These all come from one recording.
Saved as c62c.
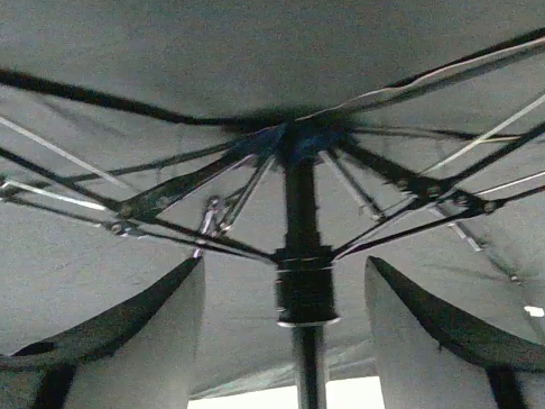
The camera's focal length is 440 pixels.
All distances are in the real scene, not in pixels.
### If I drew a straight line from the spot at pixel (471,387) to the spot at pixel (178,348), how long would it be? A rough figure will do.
About 7 centimetres.

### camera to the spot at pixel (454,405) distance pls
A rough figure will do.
About 6 centimetres.

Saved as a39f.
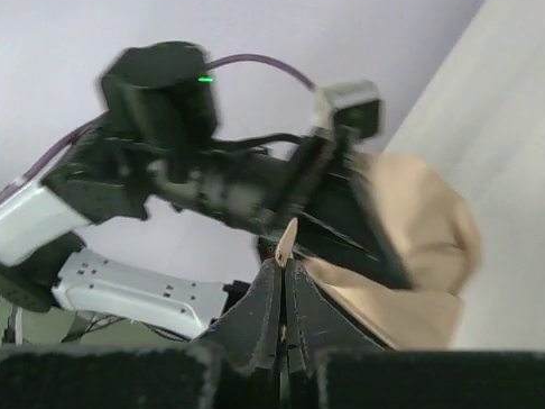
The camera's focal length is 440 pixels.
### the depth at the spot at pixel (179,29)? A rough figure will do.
About 69 centimetres.

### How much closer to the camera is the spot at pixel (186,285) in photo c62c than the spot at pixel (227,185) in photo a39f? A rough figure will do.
18 centimetres.

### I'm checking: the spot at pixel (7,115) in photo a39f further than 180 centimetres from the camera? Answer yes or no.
No.

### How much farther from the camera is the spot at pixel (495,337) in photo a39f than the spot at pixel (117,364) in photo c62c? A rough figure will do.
28 centimetres.

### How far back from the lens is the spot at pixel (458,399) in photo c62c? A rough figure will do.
About 6 centimetres.

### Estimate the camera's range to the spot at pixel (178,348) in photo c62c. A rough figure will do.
About 11 centimetres.

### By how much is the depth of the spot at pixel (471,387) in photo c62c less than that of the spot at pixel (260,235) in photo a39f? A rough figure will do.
24 centimetres.

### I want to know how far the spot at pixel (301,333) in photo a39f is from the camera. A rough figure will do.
About 8 centimetres.

